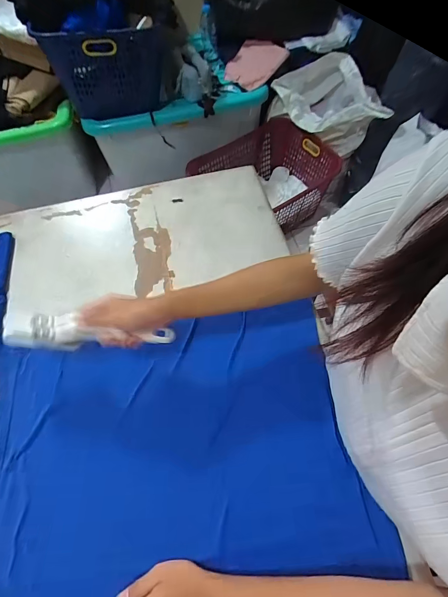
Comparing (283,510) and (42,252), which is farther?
(42,252)

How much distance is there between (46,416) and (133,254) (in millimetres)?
288

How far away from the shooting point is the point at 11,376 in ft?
1.655

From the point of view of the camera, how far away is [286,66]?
146.0 centimetres

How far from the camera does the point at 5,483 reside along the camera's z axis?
443 millimetres

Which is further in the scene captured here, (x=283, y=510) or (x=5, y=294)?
(x=5, y=294)

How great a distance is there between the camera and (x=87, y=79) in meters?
1.241

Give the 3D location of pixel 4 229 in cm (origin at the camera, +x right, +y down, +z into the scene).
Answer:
(-40.6, -12.7, 62.4)

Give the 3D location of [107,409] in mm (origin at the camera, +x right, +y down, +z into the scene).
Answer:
(-163, 156, 474)

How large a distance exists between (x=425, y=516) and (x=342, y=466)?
8.96 inches

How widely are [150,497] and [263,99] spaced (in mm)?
1543

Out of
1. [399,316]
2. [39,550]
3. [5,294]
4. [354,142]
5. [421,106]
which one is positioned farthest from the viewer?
[354,142]

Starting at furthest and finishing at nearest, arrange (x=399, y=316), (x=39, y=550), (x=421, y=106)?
(x=421, y=106) → (x=39, y=550) → (x=399, y=316)

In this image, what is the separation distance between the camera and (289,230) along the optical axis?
1.579 meters

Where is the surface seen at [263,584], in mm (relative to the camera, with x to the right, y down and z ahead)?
(40, 290, 342)

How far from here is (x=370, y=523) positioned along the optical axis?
39.7 centimetres

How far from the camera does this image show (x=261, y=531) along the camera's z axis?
407 mm

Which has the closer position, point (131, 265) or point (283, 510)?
point (283, 510)

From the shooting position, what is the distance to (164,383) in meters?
0.489

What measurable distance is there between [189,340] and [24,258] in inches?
13.65

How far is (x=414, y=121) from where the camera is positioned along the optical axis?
1.309m

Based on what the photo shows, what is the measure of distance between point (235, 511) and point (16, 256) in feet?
1.788

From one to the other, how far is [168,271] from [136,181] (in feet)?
4.214
